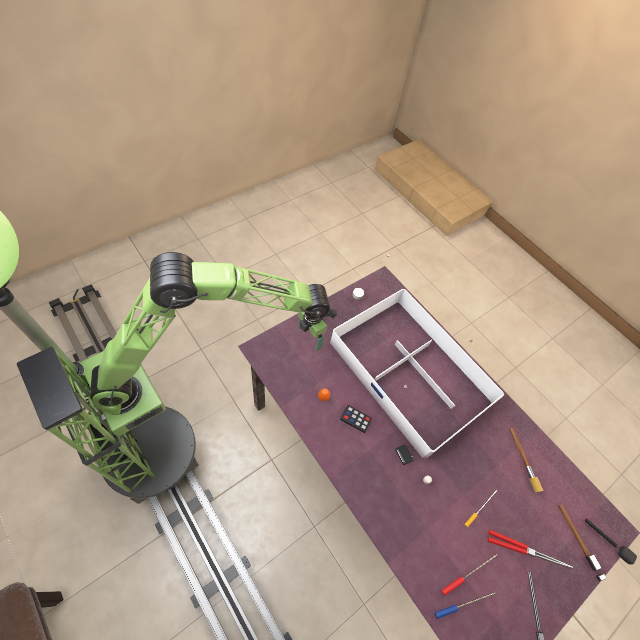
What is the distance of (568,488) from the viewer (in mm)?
1903

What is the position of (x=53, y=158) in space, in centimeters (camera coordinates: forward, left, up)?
(259.3, 162.5, 98.5)

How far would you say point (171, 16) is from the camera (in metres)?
2.408

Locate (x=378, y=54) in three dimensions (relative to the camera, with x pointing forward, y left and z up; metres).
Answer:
(3.531, -0.486, 2.204)

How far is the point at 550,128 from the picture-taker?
10.133 feet

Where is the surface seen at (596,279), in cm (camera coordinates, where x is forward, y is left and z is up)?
(333.3, -216.8, 31.7)

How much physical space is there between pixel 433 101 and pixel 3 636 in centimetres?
446.8

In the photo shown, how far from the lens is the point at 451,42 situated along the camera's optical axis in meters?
3.408

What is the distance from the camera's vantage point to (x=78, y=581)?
2170 mm

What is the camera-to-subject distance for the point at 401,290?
2.248 metres

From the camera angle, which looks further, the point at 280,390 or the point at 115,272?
the point at 115,272

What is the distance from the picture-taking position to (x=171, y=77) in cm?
265.8

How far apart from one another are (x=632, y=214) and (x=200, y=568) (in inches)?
137.82

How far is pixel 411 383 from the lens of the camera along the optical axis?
210.0 centimetres

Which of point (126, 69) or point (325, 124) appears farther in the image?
point (325, 124)

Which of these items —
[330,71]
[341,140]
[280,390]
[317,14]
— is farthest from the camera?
[341,140]

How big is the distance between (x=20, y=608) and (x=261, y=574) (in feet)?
3.504

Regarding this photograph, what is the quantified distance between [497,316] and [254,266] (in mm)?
1940

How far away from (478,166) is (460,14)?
1.145 metres

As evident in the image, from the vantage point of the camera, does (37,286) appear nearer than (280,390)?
No

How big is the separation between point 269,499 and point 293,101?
9.553 ft

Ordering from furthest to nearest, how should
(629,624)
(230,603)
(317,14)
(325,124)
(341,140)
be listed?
(341,140)
(325,124)
(317,14)
(629,624)
(230,603)

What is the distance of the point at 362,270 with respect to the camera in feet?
11.244
